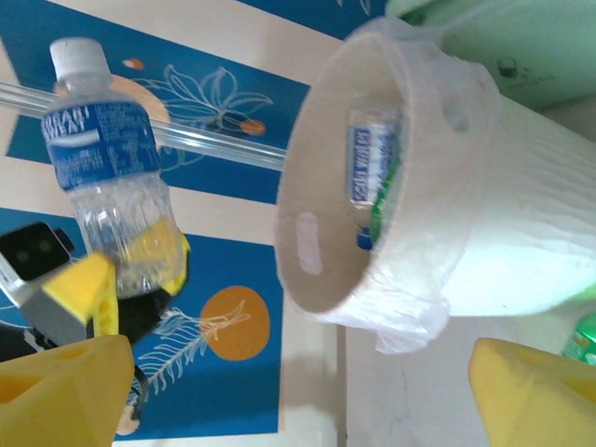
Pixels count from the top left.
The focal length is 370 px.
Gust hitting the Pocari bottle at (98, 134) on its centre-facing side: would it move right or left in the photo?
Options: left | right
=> left
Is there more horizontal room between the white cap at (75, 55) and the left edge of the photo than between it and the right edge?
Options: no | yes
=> no
